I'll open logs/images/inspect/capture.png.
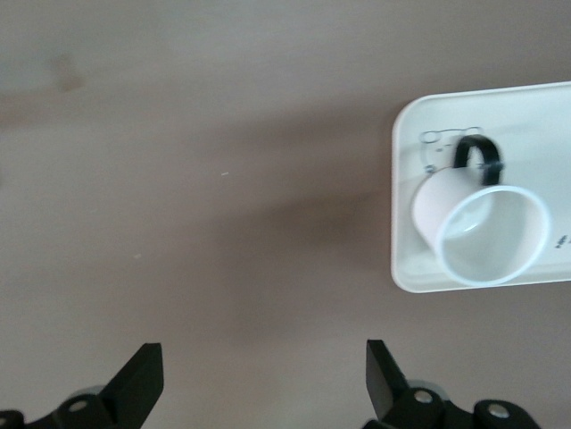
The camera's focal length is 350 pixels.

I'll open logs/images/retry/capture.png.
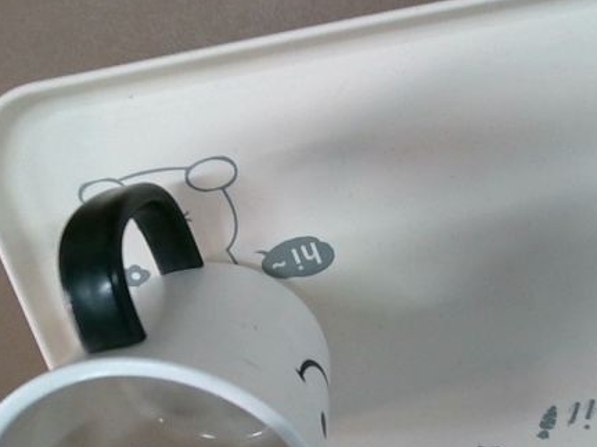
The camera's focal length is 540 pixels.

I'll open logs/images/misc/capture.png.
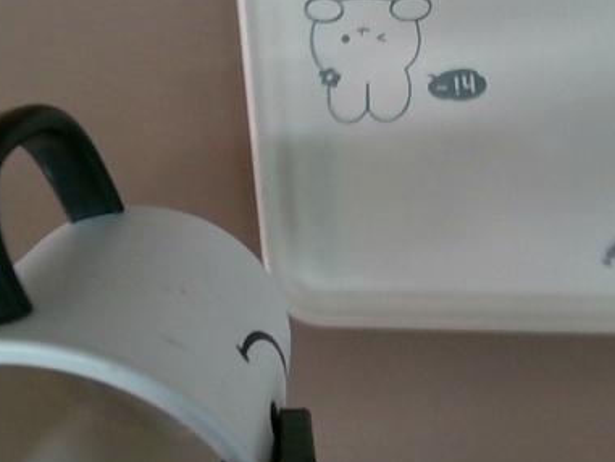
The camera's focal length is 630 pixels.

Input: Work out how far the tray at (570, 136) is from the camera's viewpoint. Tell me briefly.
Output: About 30.2 cm.
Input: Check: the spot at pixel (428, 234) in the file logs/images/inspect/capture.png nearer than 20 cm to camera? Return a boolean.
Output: false
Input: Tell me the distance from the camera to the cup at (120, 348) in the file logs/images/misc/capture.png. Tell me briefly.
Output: It's about 11.3 cm away.
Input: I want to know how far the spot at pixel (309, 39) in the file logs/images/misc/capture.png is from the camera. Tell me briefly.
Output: Roughly 29.2 cm from the viewpoint.
